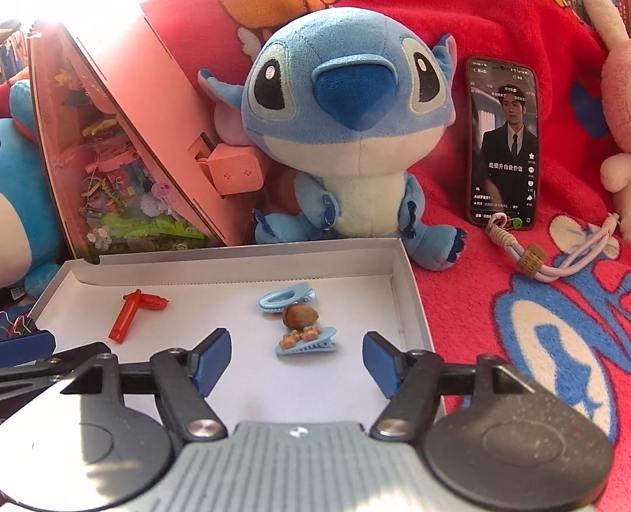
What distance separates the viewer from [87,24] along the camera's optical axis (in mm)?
132

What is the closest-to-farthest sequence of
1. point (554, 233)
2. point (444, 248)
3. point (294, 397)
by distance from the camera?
1. point (294, 397)
2. point (444, 248)
3. point (554, 233)

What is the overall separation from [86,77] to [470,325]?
0.301 metres

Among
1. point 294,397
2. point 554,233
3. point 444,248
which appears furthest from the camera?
point 554,233

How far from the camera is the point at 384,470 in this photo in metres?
0.044

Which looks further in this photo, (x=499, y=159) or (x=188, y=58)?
(x=499, y=159)

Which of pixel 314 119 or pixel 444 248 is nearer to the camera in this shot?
pixel 314 119

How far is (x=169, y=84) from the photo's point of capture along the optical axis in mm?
213

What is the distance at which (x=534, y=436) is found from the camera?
0.045 meters

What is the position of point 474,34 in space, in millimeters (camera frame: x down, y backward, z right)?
(-208, -224, 152)

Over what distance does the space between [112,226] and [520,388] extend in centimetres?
29.5

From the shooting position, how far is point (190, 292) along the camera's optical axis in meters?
0.240

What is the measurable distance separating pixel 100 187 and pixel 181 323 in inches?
5.39

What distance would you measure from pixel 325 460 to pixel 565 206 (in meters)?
0.350

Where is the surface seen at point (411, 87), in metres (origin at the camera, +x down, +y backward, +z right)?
(-0.098, -0.165, 0.057)

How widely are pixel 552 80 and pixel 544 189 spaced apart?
12.0 centimetres

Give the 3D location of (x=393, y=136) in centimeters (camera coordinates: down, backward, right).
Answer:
(-7.2, -18.2, 4.8)

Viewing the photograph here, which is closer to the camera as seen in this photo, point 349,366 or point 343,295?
point 349,366

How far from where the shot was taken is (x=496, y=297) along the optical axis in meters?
0.210

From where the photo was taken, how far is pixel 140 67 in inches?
7.20

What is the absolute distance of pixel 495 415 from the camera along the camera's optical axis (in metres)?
0.055

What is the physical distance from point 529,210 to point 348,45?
233 mm

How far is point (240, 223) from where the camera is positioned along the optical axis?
254 millimetres
